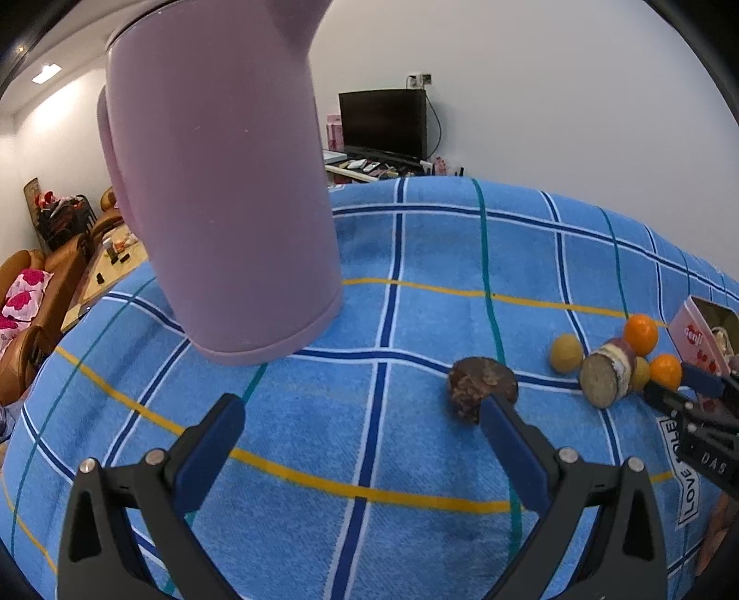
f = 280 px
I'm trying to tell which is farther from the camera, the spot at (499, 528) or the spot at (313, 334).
The spot at (313, 334)
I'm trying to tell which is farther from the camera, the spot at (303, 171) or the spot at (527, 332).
The spot at (527, 332)
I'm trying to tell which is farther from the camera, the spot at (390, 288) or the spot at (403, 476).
The spot at (390, 288)
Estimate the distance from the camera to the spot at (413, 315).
0.194 metres
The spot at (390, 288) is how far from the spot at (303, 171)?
0.114 metres
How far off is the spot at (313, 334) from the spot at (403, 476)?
0.109 metres
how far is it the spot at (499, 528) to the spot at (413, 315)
0.145 metres
